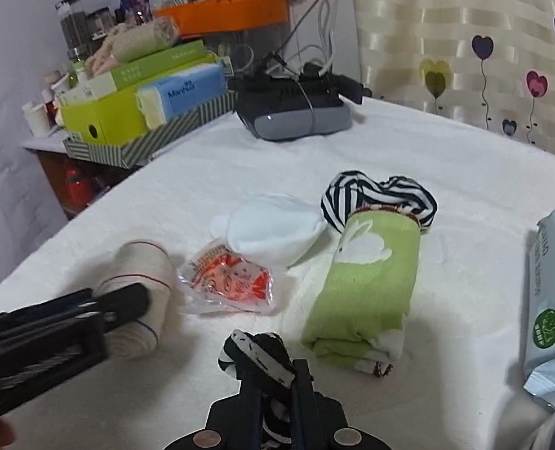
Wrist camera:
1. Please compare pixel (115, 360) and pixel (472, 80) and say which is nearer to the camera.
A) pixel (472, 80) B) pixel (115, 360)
B)
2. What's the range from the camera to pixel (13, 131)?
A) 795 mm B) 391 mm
A)
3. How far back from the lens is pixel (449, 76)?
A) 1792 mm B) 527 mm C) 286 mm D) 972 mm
B)
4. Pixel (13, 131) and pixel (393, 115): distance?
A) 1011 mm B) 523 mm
A)
